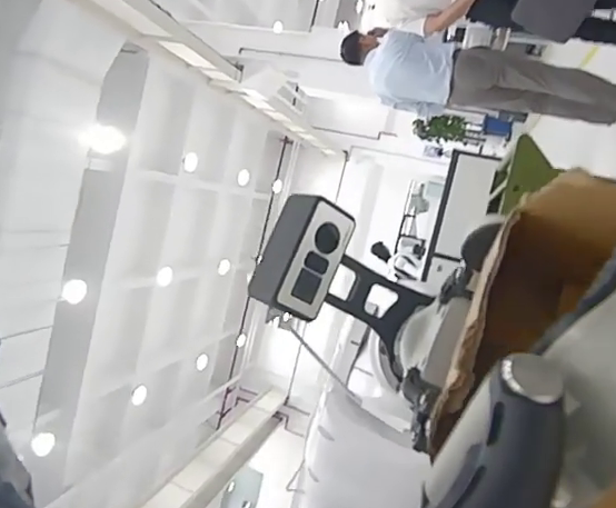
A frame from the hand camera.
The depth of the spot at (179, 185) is 5.546 meters.
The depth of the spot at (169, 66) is 5.163 meters.
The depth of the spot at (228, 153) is 6.172 meters.
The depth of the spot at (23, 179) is 4.170 meters.
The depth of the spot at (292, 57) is 5.402 meters.
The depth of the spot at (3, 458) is 0.078 meters.
